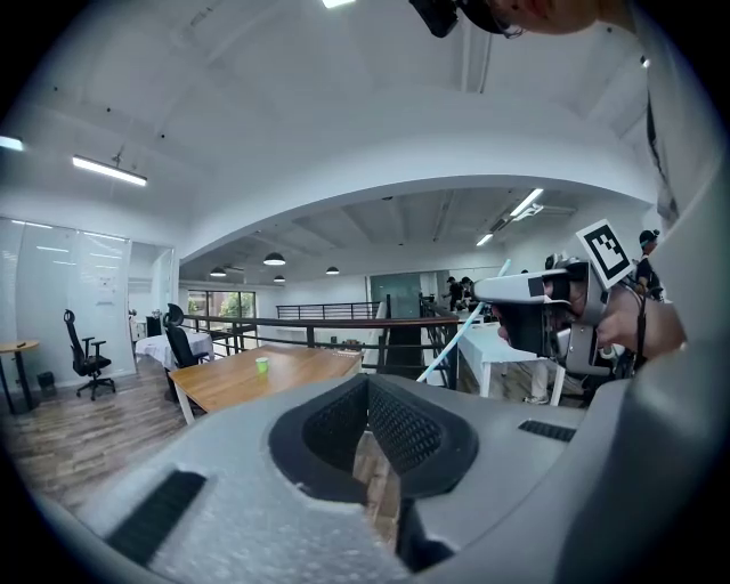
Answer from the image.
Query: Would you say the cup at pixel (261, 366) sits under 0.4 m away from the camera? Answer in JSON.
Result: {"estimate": false}
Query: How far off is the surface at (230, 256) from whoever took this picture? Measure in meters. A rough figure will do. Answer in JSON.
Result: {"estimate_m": 5.7}
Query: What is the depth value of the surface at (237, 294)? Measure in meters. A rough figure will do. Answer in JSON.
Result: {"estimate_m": 6.6}
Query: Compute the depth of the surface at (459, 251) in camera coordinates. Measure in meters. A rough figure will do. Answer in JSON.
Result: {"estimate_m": 6.6}
